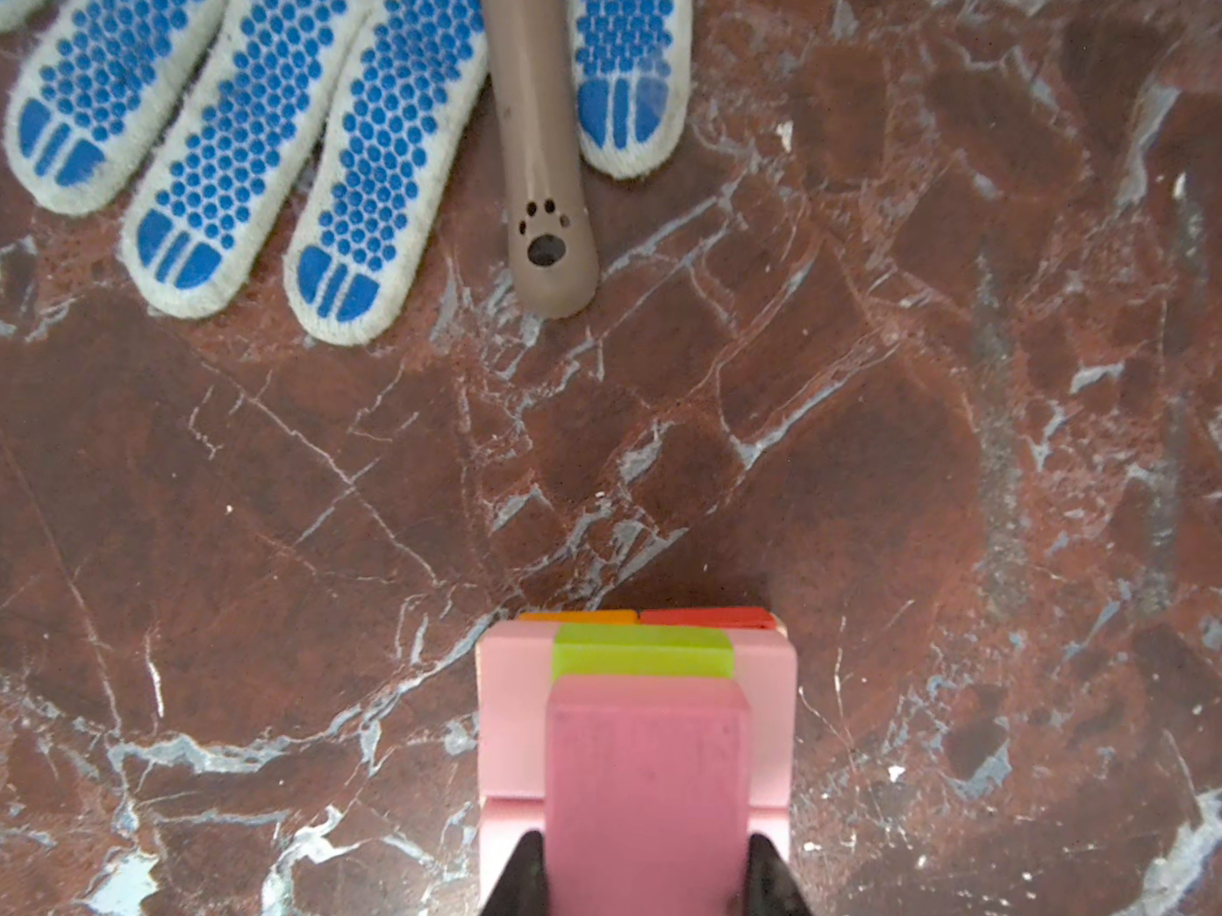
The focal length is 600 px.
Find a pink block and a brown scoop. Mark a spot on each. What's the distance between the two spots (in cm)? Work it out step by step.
Pink block: at (650, 755), depth ≈ 8.2 cm
Brown scoop: at (550, 251), depth ≈ 14.5 cm
Offset in the image plane ≈ 9.5 cm
Depth offset = 14.5 - 8.2 = 6.3 cm
Distance = √(offset in the image plane² + depth offset²) = √(9.5² + 6.3²) = 11.4 cm
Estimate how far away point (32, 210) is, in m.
0.146
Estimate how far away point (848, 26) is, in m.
0.148
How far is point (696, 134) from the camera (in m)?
0.148
